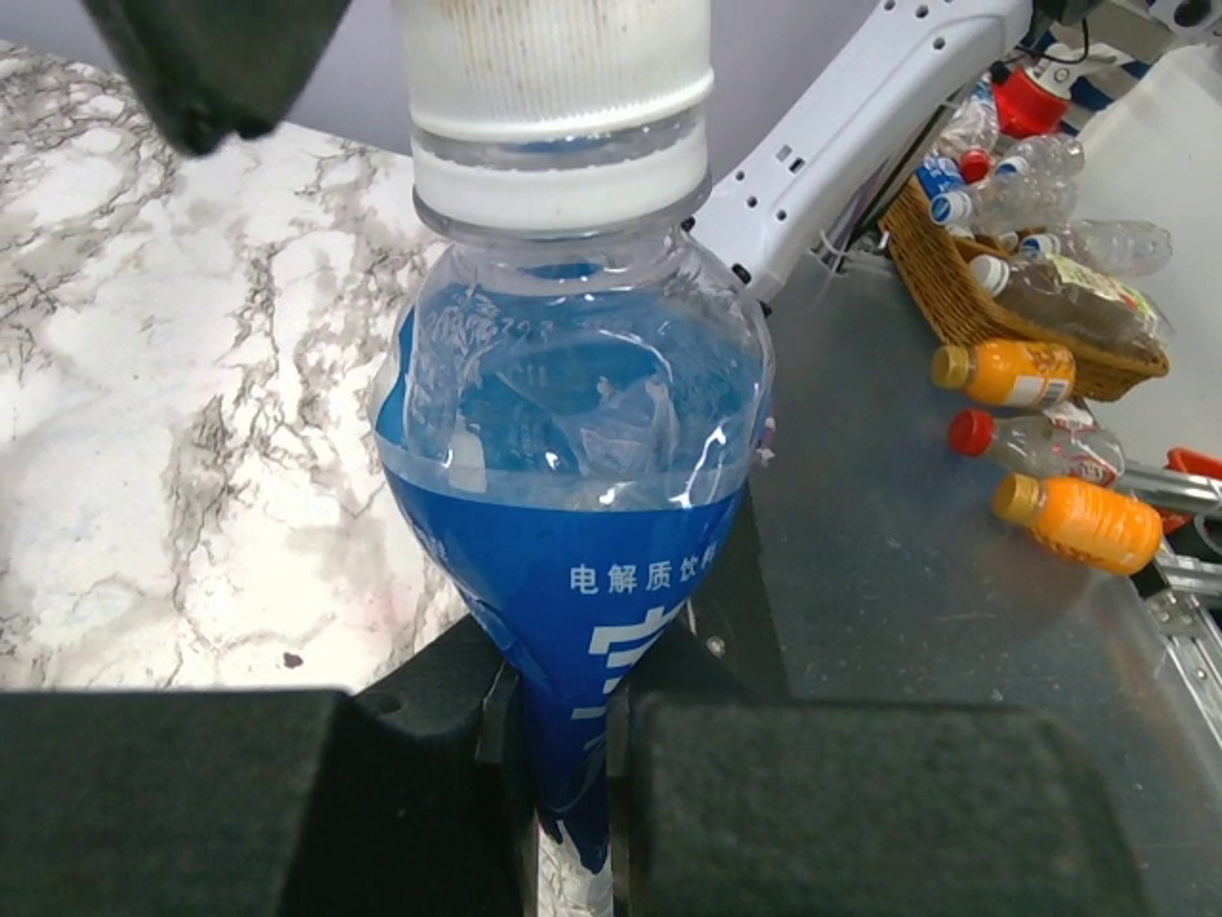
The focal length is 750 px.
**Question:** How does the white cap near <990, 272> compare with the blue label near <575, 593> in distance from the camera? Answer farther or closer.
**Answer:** Farther

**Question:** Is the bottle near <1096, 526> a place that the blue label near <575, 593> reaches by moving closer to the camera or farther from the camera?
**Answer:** Farther

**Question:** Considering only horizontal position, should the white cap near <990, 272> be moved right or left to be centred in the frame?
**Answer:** Left

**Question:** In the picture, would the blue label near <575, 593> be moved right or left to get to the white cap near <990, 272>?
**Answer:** Right

